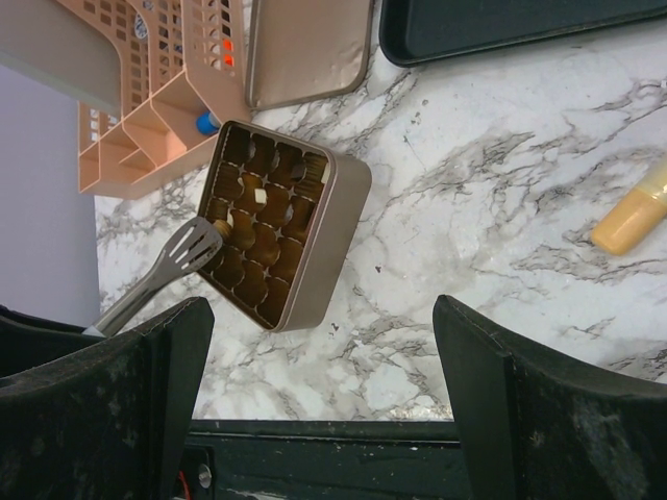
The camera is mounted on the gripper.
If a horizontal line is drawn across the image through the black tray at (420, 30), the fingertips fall below it.
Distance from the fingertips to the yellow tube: 22.1 cm.
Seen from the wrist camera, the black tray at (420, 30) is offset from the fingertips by 8.3 cm to the right.
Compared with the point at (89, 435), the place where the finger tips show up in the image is higher.
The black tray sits 36.7 cm from the camera.
